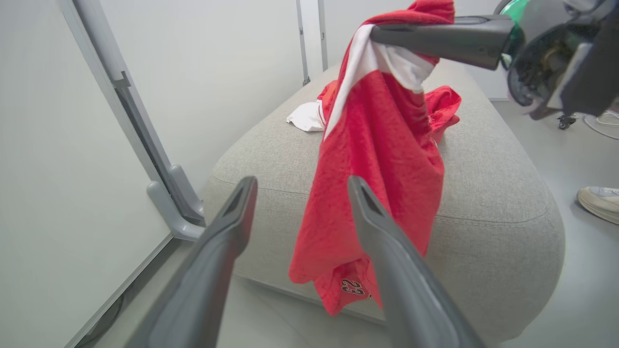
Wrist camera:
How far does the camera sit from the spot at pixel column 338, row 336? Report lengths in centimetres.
46.9cm
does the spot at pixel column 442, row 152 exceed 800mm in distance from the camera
No
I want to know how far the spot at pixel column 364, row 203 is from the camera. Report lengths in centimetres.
8.1cm
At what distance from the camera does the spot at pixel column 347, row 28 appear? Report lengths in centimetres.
123.9cm
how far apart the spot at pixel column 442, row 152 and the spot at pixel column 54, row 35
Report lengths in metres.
0.676m
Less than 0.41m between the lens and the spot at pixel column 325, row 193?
Yes
